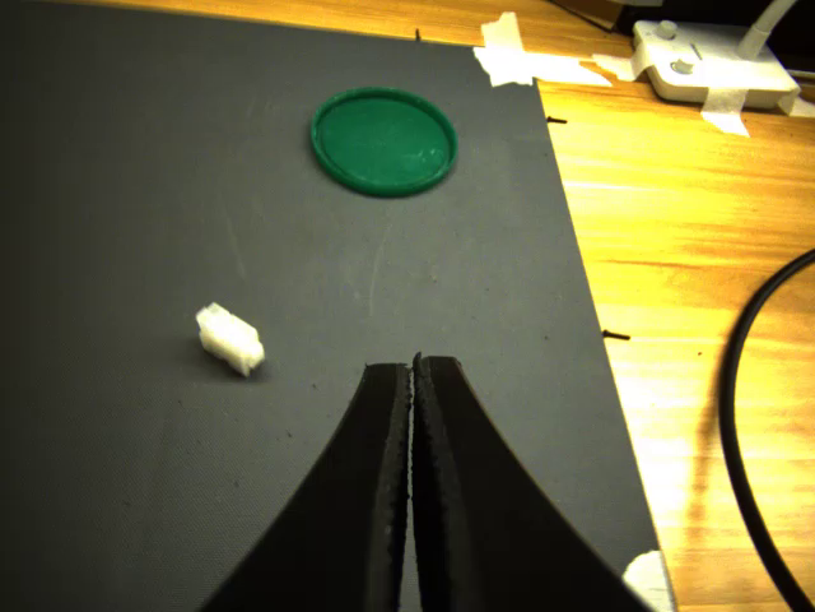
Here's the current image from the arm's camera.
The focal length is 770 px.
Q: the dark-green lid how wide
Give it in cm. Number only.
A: 7.7
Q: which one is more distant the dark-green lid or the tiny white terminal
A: dark-green lid
